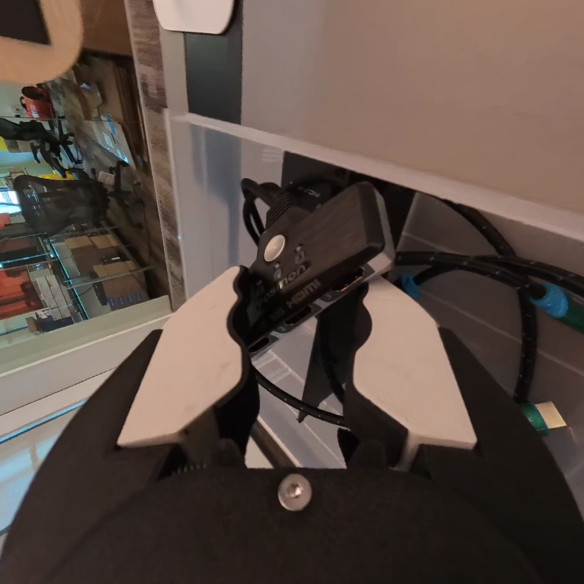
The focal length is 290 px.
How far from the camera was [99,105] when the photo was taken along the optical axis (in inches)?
96.98

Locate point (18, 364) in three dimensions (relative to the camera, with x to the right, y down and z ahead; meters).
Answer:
(-2.431, 0.645, 2.709)

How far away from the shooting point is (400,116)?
180 mm

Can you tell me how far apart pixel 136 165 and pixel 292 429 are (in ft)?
9.691

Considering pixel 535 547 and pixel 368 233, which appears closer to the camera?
pixel 535 547

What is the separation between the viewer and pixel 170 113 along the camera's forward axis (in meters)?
0.411

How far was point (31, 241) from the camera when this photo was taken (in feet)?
11.346

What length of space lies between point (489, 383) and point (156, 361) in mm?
88

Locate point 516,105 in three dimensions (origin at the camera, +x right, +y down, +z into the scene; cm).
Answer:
(11.2, -9.3, 13.7)

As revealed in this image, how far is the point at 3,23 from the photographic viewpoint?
0.636 feet

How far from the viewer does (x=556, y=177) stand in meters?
0.134

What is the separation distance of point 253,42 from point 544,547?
0.341m

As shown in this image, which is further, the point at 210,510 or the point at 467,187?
the point at 467,187

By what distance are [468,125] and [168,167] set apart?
2.500 m

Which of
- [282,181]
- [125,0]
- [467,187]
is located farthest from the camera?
[125,0]

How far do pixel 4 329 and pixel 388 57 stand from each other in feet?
15.025

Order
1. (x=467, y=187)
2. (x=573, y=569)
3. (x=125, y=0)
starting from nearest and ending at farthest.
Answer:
(x=573, y=569), (x=467, y=187), (x=125, y=0)

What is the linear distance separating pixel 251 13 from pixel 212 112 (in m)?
0.109

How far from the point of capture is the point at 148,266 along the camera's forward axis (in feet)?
10.813

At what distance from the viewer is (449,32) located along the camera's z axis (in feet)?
0.488

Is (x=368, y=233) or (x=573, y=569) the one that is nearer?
(x=573, y=569)

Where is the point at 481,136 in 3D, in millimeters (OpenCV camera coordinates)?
(104, -85, 152)

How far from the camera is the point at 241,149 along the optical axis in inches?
12.38
